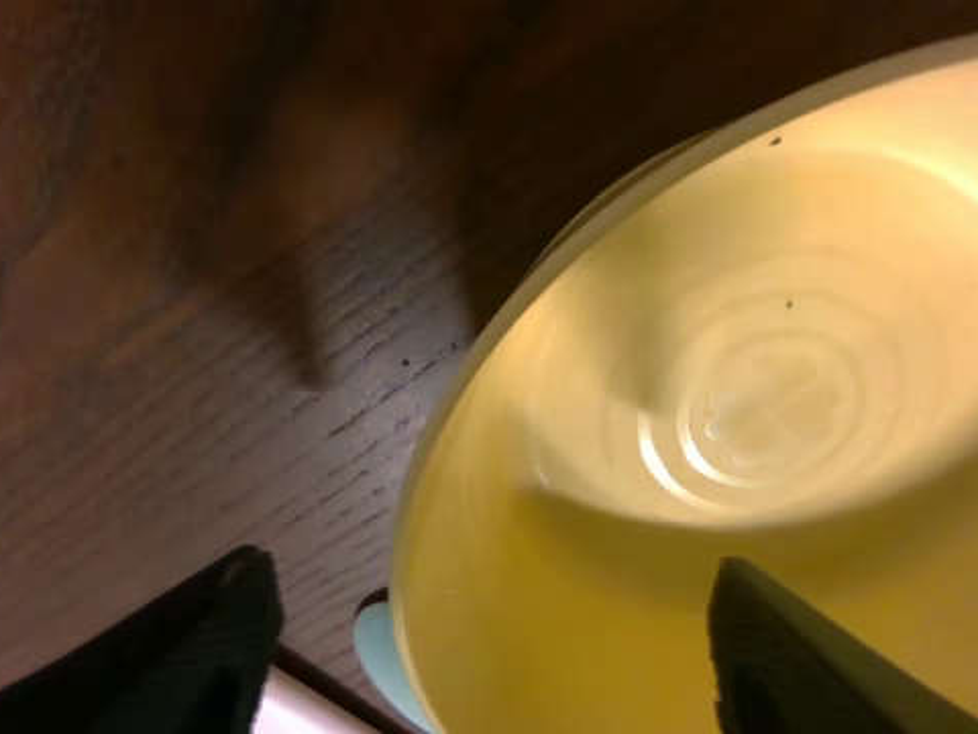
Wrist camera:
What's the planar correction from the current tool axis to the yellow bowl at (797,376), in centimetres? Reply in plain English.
To center the yellow bowl at (797,376) on the tool axis, the gripper moves 5.3 cm right and 2.3 cm up.
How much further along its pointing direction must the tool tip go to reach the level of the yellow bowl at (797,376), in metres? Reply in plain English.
Ignoring sideways offset, the yellow bowl at (797,376) is ahead of the fingertips along the gripper's pointing direction by 0.029 m.
